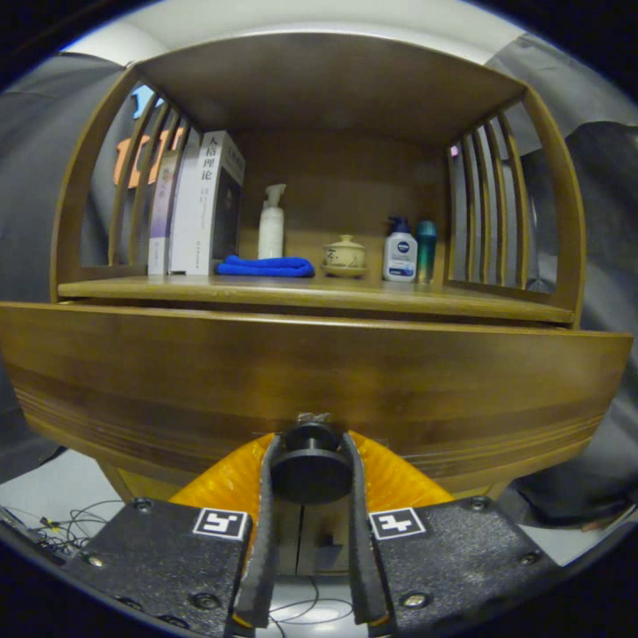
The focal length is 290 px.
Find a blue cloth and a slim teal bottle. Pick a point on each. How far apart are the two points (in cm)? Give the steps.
Blue cloth: at (286, 267), depth: about 41.7 cm
Slim teal bottle: at (428, 233), depth: about 51.5 cm
Offset in the image plane: about 28.8 cm
Depth offset = 51.5 - 41.7 = 9.8 cm
Distance = sqrt(offset in the image plane^2 + depth offset^2) = sqrt(28.8^2 + 9.8^2) = 30.4 cm
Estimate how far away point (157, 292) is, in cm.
21.2
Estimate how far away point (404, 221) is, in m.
0.511
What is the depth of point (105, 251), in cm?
91.2
